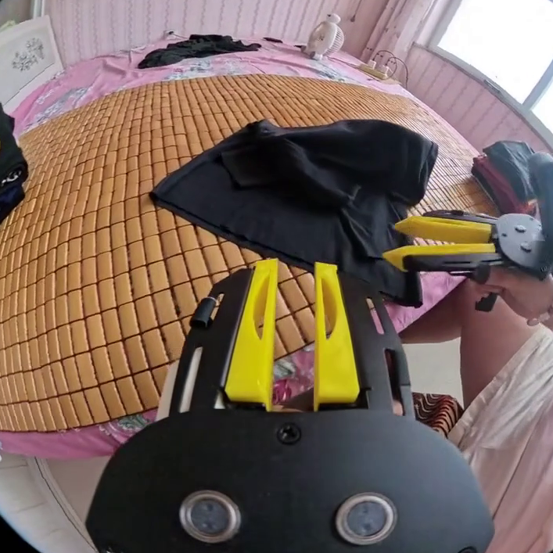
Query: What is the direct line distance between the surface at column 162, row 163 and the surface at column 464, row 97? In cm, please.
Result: 253.5 cm
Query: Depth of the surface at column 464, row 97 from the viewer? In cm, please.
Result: 111.3 cm
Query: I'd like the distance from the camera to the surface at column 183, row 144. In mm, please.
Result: 445 mm
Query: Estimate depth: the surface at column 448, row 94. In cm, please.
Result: 123.1 cm
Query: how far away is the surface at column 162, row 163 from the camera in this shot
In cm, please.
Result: 40.8 cm
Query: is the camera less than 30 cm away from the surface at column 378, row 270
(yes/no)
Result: No
